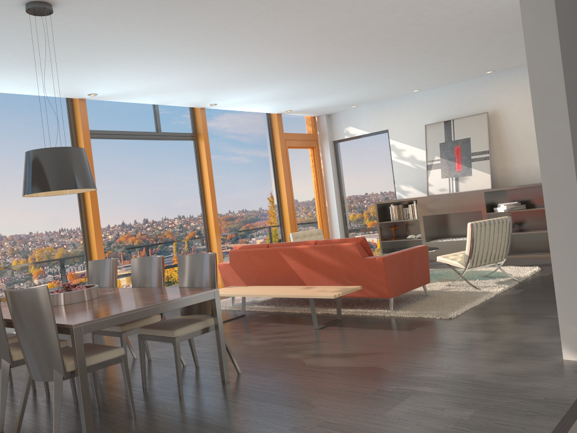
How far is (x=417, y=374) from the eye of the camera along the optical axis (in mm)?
3853

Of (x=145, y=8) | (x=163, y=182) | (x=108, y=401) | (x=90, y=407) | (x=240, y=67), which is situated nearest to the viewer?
(x=90, y=407)

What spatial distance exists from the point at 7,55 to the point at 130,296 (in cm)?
308

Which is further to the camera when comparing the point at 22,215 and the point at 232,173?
the point at 232,173

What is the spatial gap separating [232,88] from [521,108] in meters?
4.90

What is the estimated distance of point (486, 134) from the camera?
9494mm

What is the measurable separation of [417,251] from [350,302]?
1038 millimetres

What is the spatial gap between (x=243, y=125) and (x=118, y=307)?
23.3ft

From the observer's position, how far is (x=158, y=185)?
8.98 metres

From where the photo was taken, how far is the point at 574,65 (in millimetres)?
3840

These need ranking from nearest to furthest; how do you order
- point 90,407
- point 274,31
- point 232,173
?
point 90,407 < point 274,31 < point 232,173

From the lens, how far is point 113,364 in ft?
11.9

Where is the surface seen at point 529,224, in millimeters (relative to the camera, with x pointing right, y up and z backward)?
(4056, -141, -9207)

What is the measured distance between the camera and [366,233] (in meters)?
11.6

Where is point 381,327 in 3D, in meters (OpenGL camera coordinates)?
(0.90, -1.07, -5.34)

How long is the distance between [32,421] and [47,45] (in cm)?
356

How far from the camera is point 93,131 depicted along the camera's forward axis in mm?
8165

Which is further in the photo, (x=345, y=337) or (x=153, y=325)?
(x=345, y=337)

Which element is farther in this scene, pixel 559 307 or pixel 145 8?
pixel 145 8

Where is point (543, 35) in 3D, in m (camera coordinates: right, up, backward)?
(1.71, 1.22, -3.65)

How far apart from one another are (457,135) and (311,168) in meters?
3.24

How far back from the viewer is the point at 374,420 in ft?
10.3

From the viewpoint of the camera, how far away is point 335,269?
614 centimetres
